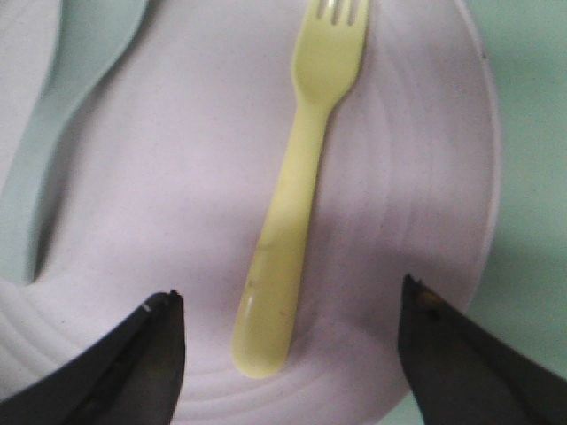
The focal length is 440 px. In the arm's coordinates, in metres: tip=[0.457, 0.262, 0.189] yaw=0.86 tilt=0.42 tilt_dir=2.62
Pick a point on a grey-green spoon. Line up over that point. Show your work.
Grey-green spoon: pixel (97, 30)
Going straight down, the gripper lands at: (301, 293)
Offset right in the image ≈ -0.078 m
Offset up in the image ≈ 0.104 m
Image right, in the arm's axes = (cos(yaw), sin(yaw)) = (cos(0.86), sin(0.86)) = (0.652, 0.758)
Image up, in the arm's axes = (-sin(yaw), cos(yaw)) = (-0.758, 0.652)
Move = offset right * image right + offset up * image up = -0.078 * (0.652, 0.758) + 0.104 * (-0.758, 0.652) = (-0.130, 0.009) m
Target = tip + move = (0.457, 0.262) + (-0.130, 0.009) = (0.327, 0.271) m
Length of the move = sqrt((-0.130)^2 + 0.009^2) = 0.130 m
Lined up already (within 0.02 m)? 0.130 >= 0.02, so no
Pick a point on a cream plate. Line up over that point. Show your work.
Cream plate: pixel (175, 145)
Going straight down, the gripper lands at: (301, 293)
Offset right in the image ≈ -0.048 m
Offset up in the image ≈ 0.059 m
Image right, in the arm's axes = (cos(yaw), sin(yaw)) = (cos(0.86), sin(0.86)) = (0.652, 0.758)
Image up, in the arm's axes = (-sin(yaw), cos(yaw)) = (-0.758, 0.652)
Move = offset right * image right + offset up * image up = -0.048 * (0.652, 0.758) + 0.059 * (-0.758, 0.652) = (-0.076, 0.002) m
Target = tip + move = (0.457, 0.262) + (-0.076, 0.002) = (0.381, 0.264) m
Length of the move = sqrt((-0.076)^2 + 0.002^2) = 0.076 m
Lined up already (within 0.02 m)? 0.076 >= 0.02, so no
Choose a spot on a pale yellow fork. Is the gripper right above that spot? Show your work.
Pale yellow fork: pixel (330, 46)
Going straight down, the gripper lands at: (301, 293)
Offset right in the image ≈ 0.013 m
Offset up in the image ≈ 0.093 m
Image right, in the arm's axes = (cos(yaw), sin(yaw)) = (cos(0.86), sin(0.86)) = (0.652, 0.758)
Image up, in the arm's axes = (-sin(yaw), cos(yaw)) = (-0.758, 0.652)
Move = offset right * image right + offset up * image up = 0.013 * (0.652, 0.758) + 0.093 * (-0.758, 0.652) = (-0.062, 0.070) m
Target = tip + move = (0.457, 0.262) + (-0.062, 0.070) = (0.395, 0.332) m
Length of the move = sqrt((-0.062)^2 + 0.070^2) = 0.094 m
Lined up (within 0.02 m)? 0.094 >= 0.02, so no
